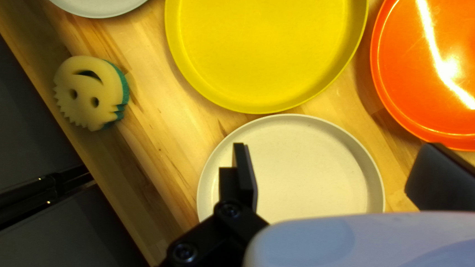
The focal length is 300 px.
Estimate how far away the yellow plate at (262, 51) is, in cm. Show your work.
Actual size ≈ 22.8 cm
Opposite edges: (173, 56), (351, 56)
Size in pixels = 351 − 173 = 178 px
Distance from the camera = focal length × actual size / size in pixels = 300 × 22.8 / 178 = 38.4 cm
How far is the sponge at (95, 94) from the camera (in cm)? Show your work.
Actual size ≈ 10.4 cm
Opposite edges: (53, 81), (125, 104)
Size in pixels = √((125 − 53)² + (104 − 81)²) = 76 px
Distance from the camera = focal length × actual size / size in pixels = 300 × 10.4 / 76 = 41.1 cm
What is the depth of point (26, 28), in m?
0.45
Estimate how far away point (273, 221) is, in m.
0.43
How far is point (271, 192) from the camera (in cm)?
42.7
